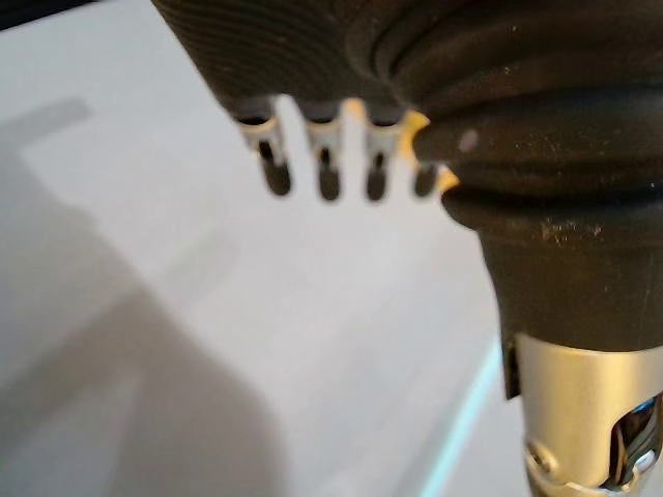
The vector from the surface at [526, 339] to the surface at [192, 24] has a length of 9.9 centimeters.
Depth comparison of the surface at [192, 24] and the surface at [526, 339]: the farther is the surface at [526, 339].
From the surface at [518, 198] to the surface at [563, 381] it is 4.8 centimeters.
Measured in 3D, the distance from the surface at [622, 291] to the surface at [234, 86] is 8.9 centimeters.
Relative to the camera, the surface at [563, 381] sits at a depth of 7.4 centimeters.
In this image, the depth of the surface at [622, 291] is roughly 5.8 centimeters.
